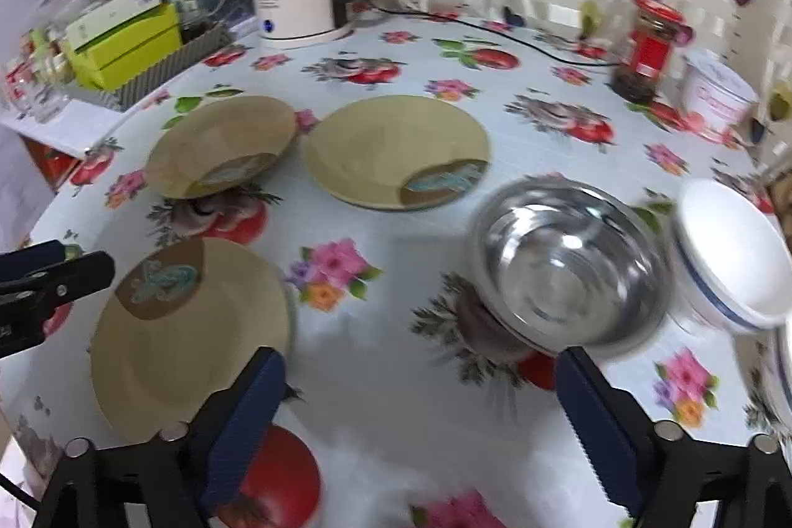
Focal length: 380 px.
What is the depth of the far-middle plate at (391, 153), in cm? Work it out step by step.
True span ≈ 14.7 cm
Opposite edges: (304, 152), (489, 152)
Apparent span = 489 - 304 = 185 px
Depth = focal length · true span / apparent span = 380 · 14.7 / 185 = 30.2 cm
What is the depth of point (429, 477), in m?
0.167
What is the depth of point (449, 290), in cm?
23.5
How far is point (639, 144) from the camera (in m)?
0.349
